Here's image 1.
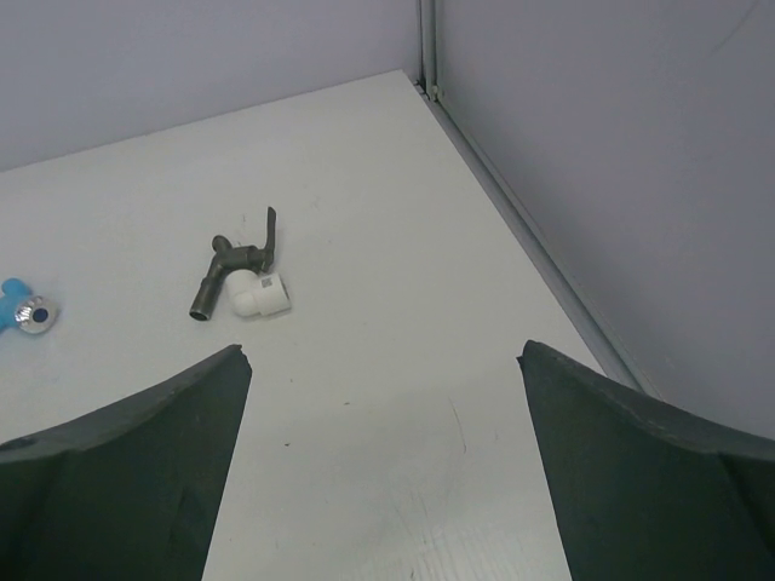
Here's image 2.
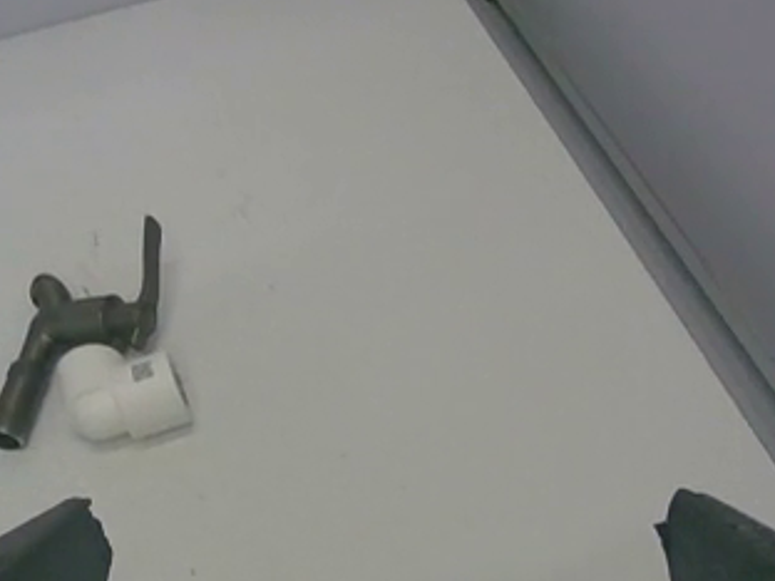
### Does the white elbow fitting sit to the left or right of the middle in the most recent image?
left

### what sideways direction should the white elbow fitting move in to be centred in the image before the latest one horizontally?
right

